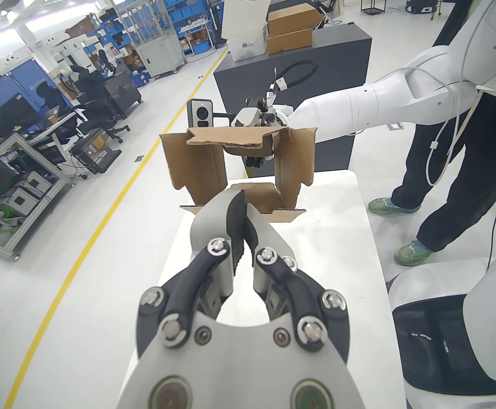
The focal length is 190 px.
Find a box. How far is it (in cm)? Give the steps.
Pixel: (302, 16)
Opposite edges: (267, 24), (319, 13)
Size in pixels = √((319 − 267)² + (24 − 13)²) = 53 px
Physical size ≈ 22.4 cm
Depth = focal length × physical size ÷ size in pixels = 190 × 22.4 ÷ 53 = 80.3 cm
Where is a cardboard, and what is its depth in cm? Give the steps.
Pixel: (300, 38)
Opposite edges: (267, 46), (311, 36)
Size in pixels = √((311 − 267)² + (46 − 36)²) = 45 px
Physical size ≈ 20.6 cm
Depth = focal length × physical size ÷ size in pixels = 190 × 20.6 ÷ 45 = 87.0 cm
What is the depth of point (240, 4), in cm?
75.6
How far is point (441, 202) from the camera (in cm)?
110.4
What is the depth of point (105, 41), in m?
5.321
